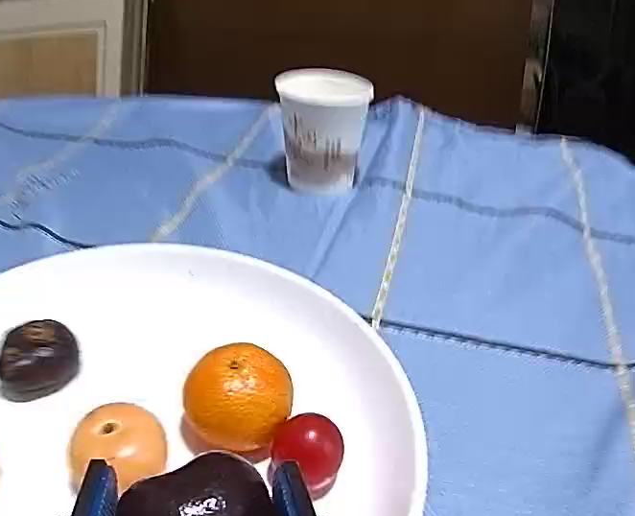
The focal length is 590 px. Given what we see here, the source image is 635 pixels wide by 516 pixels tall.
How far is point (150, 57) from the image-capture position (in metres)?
1.27

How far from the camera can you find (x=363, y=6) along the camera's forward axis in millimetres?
1171

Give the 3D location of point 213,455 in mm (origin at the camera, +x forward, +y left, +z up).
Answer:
(118, 21, -41)

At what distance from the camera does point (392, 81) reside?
4.031ft

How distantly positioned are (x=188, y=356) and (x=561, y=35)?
42.14 inches

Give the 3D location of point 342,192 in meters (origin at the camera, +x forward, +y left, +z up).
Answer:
(0.465, -0.021, 0.052)

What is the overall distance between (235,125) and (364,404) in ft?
1.23

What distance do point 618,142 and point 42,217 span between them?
3.684 ft

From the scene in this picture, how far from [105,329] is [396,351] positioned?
0.16 meters

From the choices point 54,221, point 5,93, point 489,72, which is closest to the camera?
point 54,221

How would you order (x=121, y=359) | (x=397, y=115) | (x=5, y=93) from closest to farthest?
(x=121, y=359)
(x=397, y=115)
(x=5, y=93)

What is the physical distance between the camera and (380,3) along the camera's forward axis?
1.16 metres

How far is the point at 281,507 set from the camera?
10.3cm

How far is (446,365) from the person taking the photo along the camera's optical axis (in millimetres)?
316

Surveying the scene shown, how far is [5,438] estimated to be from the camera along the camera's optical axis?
0.773 feet

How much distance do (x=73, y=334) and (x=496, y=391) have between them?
22.1cm

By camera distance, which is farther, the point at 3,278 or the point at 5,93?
the point at 5,93

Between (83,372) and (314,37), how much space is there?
3.556 ft

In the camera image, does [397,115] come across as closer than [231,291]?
No

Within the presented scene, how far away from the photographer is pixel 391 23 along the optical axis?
117.6 cm

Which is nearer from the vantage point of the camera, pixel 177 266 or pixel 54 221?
pixel 177 266

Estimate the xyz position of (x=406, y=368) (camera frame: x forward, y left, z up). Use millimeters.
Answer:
(311, -48, -58)

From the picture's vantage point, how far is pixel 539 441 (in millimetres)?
273
